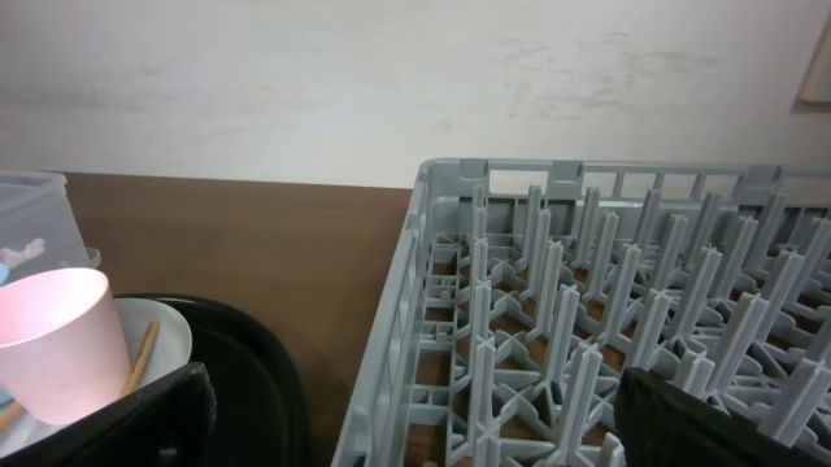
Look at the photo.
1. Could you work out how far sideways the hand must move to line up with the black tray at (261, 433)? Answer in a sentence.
Taken left-right from the claw, the black tray at (261, 433) is located 10.1 cm left.
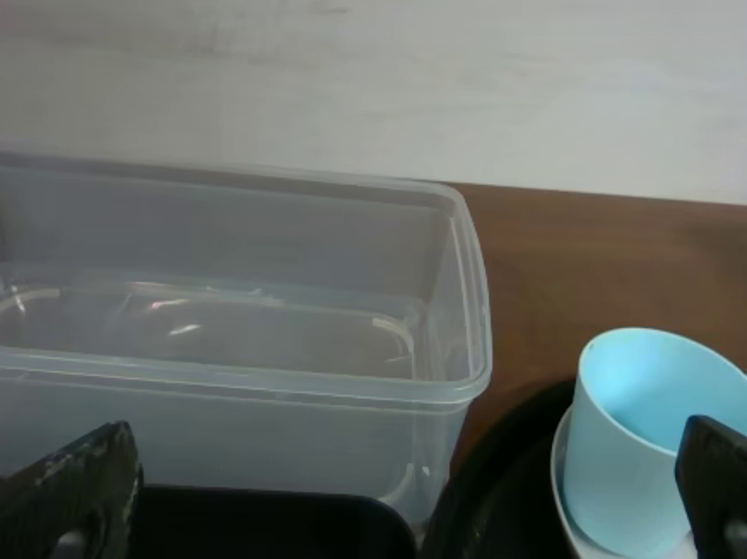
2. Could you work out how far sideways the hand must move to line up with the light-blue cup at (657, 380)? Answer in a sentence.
Taken left-right from the claw, the light-blue cup at (657, 380) is located 11.8 cm right.
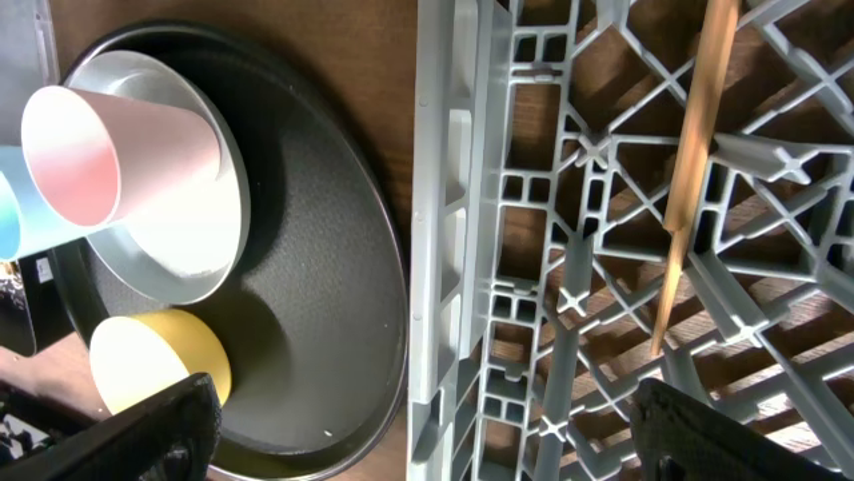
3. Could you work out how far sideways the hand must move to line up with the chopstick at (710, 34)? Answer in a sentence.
Taken left-right from the claw, the chopstick at (710, 34) is located 11.4 cm right.
